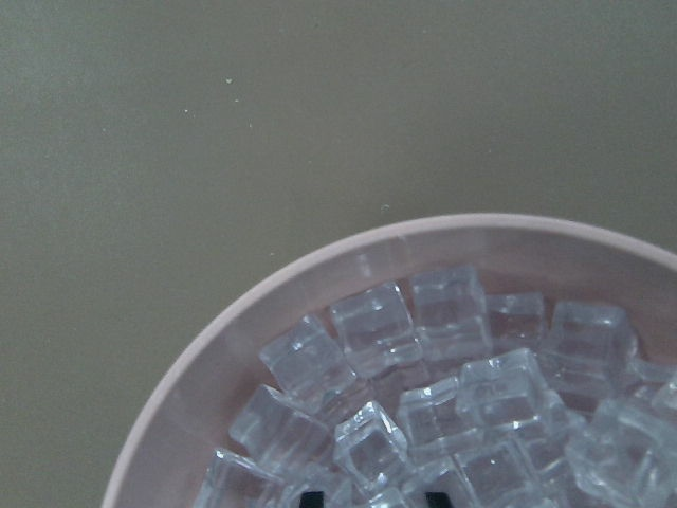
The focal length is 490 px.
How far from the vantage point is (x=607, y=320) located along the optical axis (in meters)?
0.149

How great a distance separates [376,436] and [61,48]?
0.241 meters

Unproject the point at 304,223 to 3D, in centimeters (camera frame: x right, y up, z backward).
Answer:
(-1.6, 1.5, -22.5)

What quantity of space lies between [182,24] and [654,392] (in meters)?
0.248

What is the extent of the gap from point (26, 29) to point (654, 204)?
312 mm

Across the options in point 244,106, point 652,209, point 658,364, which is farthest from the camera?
point 244,106

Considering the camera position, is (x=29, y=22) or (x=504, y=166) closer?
(x=504, y=166)

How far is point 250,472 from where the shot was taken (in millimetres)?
159

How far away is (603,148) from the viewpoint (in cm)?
21.2

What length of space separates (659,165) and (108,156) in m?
0.251

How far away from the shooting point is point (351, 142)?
22.6 centimetres

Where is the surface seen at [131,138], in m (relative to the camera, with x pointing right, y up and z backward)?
(-0.101, 0.058, -0.239)

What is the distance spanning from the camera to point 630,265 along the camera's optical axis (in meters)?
0.124

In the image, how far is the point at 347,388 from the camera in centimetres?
16.3

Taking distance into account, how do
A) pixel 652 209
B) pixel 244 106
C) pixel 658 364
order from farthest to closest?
pixel 244 106 → pixel 652 209 → pixel 658 364

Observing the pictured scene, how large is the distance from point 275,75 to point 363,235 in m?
0.141

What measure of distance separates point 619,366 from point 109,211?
8.74 inches

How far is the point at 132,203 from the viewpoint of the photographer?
236 mm

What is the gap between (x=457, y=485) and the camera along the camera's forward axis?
154 mm

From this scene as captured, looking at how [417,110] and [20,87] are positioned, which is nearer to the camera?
[417,110]

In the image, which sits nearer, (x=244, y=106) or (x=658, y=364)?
(x=658, y=364)

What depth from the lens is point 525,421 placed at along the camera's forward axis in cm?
15.3

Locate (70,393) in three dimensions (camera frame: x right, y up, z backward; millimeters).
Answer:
(-127, -64, -232)
